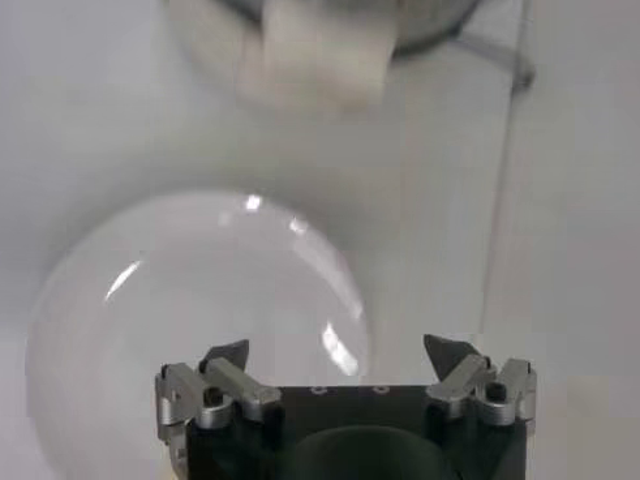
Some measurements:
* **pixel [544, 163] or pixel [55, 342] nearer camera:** pixel [55, 342]
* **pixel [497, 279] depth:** 52.4 cm
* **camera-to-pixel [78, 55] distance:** 40.0 cm
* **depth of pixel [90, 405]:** 38.3 cm
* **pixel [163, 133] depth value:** 41.9 cm
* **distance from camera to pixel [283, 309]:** 44.1 cm
